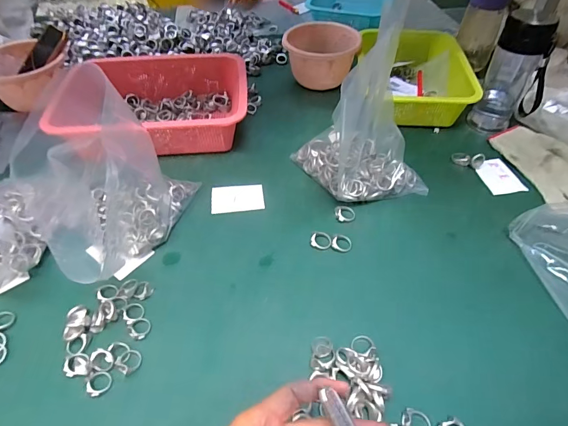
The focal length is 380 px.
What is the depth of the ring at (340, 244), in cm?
48.7
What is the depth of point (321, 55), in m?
0.70
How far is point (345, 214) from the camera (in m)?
0.52
